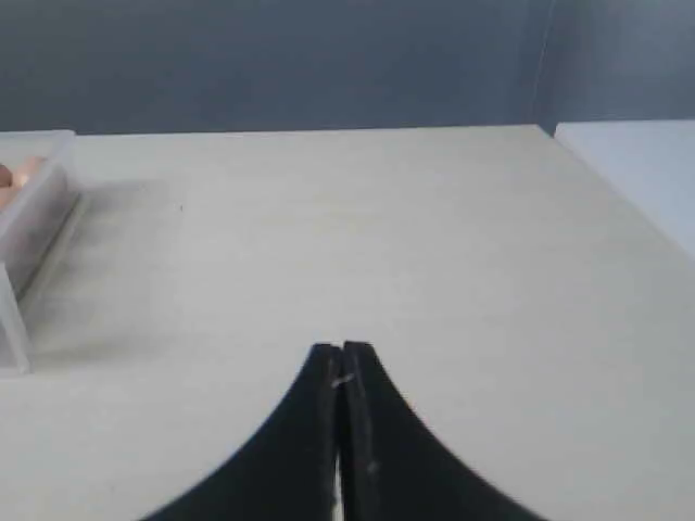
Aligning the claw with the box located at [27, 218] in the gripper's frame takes 24.1 cm to the left and 5.9 cm down.
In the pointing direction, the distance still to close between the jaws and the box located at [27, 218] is 29.5 cm.
